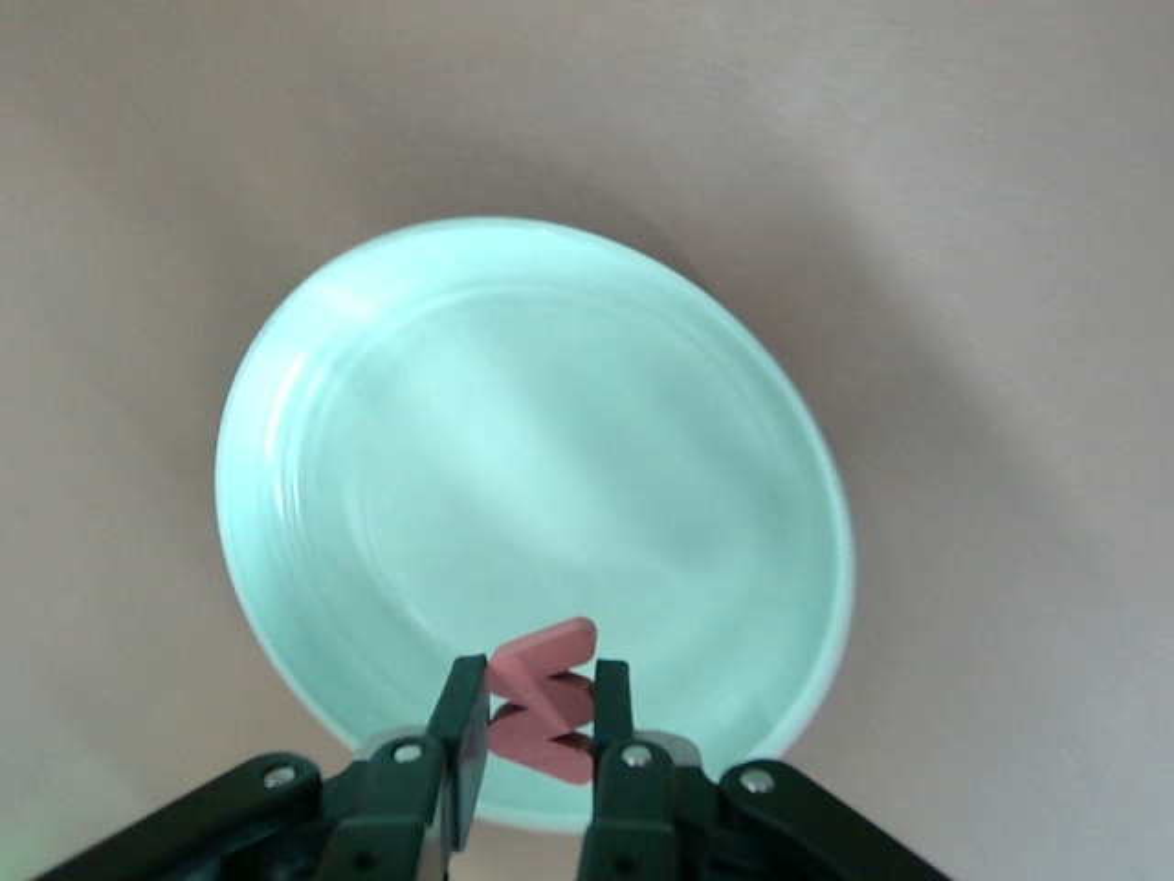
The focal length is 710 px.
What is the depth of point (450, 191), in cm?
21.2
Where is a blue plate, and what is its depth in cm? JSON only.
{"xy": [499, 430], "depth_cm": 22.6}
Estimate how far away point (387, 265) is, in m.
0.200
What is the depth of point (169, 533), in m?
0.277
